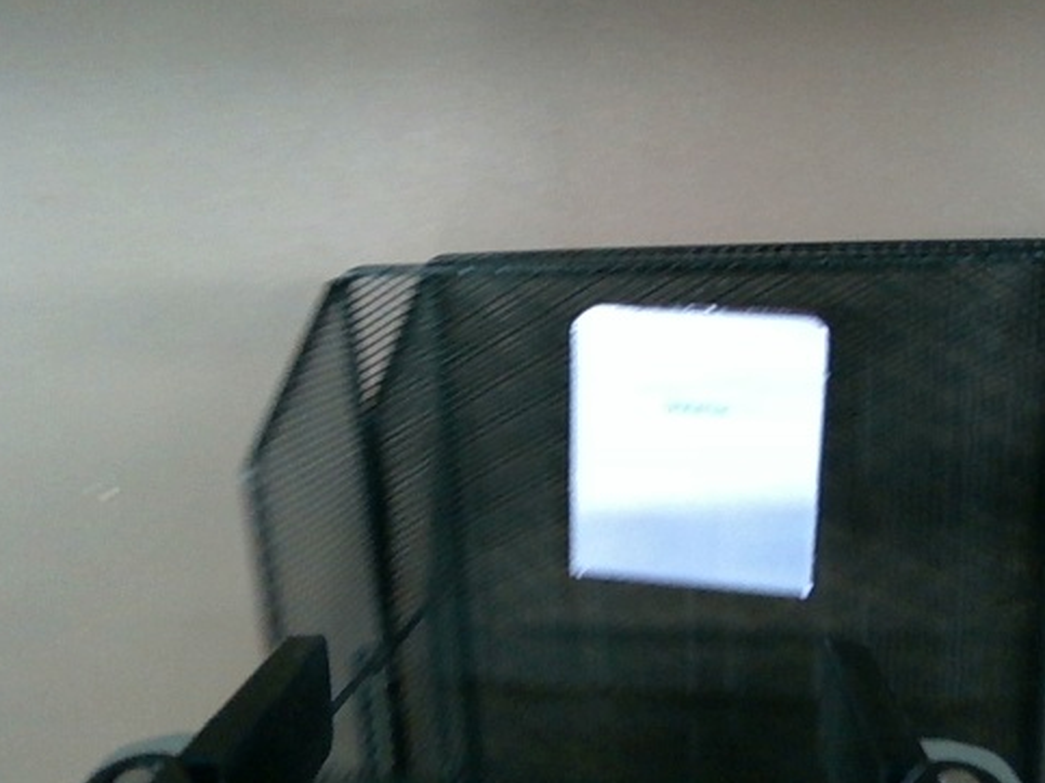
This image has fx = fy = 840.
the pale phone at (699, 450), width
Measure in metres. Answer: 0.075
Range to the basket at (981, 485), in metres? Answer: 0.320
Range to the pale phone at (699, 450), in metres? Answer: 0.250
